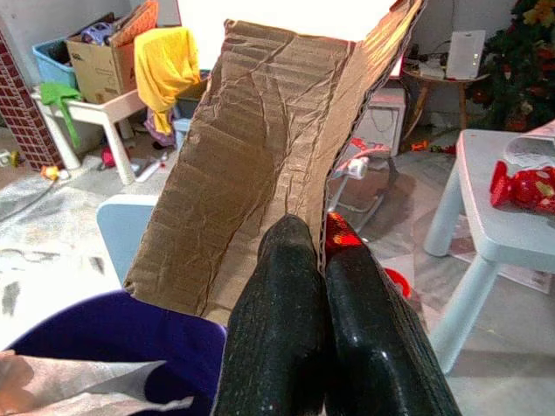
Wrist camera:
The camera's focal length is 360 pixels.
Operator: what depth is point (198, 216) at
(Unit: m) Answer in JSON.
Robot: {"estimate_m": 0.140}
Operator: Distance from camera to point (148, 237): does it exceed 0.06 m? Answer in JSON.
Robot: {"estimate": true}
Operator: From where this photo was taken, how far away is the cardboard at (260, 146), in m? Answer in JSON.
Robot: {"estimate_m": 0.153}
